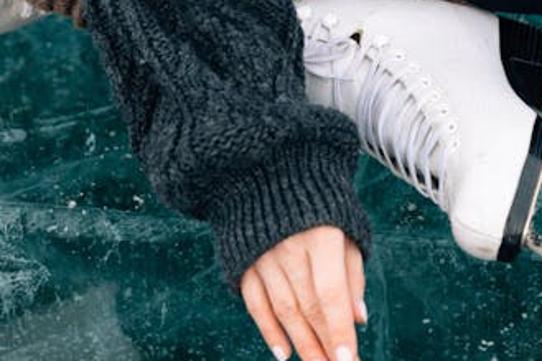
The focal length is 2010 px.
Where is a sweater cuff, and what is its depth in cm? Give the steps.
Location: (285, 206)
Edges: (214, 236), (351, 180)
Size in the image = √((351 - 214)² + (236 - 180)²) = 148 px
Physical size ≈ 9.6 cm
Distance = focal length × physical size / size in the image = 2010 × 9.6 / 148 = 130.4 cm
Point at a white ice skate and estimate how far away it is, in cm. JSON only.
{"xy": [463, 112], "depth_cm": 147.5}
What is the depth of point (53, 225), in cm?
158.2
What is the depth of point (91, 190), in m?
1.61
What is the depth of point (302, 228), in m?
1.28
